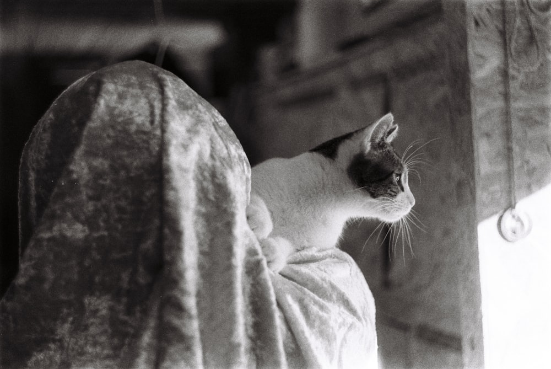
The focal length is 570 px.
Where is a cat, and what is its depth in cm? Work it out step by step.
Position in the image: (327, 191)
Edges: (251, 229), (398, 156)
Span in the image = sqrt((398 - 251)^2 + (229 - 156)^2) = 164 px
True span: about 24.1 cm
Distance = focal length * true span / span in the image = 570 * 24.1 / 164 = 83.8 cm
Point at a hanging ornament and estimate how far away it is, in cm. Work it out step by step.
Position in the image: (512, 215)
Edges: (506, 38), (514, 241)
Span in the image = sqrt((514 - 506)^2 + (241 - 38)^2) = 203 px
True span: about 30.1 cm
Distance = focal length * true span / span in the image = 570 * 30.1 / 203 = 84.5 cm
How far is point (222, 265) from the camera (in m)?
0.577
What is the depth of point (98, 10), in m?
0.949
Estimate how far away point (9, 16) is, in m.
0.859
